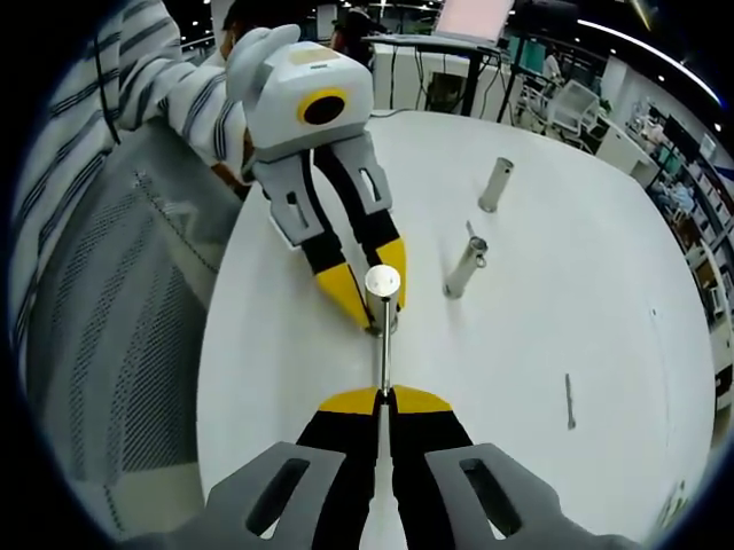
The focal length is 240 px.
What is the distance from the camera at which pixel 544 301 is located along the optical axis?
0.645ft

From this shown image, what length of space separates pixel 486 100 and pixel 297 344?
6.799 feet

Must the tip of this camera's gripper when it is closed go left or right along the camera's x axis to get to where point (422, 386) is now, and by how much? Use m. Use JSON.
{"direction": "right", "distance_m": 0.027}

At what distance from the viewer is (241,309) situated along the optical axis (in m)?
0.185

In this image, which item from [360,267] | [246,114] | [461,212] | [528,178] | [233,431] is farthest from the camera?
[528,178]

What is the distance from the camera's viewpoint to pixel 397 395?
102 mm

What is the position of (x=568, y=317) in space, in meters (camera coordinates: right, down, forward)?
(0.190, 0.038, 0.187)

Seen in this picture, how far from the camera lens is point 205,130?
0.139 m

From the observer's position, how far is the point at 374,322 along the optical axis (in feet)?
0.554

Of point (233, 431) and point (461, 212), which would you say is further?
point (461, 212)

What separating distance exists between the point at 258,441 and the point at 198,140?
25.2cm

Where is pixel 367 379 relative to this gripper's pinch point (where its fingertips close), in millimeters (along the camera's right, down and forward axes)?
(-12, 9, 36)

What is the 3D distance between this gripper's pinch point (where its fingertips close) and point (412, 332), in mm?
63

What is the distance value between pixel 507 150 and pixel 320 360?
0.437m

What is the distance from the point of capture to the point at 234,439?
0.130 m

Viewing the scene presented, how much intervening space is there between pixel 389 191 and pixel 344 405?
13.3 cm

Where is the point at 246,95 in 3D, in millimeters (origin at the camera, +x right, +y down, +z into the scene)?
(-72, -101, 89)

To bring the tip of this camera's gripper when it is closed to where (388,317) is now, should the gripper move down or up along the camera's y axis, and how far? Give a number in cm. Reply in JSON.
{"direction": "up", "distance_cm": 4.1}

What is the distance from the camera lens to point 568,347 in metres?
0.172

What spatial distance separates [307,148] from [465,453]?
17.3cm

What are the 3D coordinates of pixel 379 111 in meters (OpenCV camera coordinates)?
(0.001, -0.332, 0.395)

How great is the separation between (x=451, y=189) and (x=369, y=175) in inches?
6.06

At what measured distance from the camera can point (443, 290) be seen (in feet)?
0.658

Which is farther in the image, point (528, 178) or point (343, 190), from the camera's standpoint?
point (528, 178)

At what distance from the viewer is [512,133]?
1.307 ft

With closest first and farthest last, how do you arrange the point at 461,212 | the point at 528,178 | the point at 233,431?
the point at 233,431 < the point at 461,212 < the point at 528,178

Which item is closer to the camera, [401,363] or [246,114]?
[246,114]
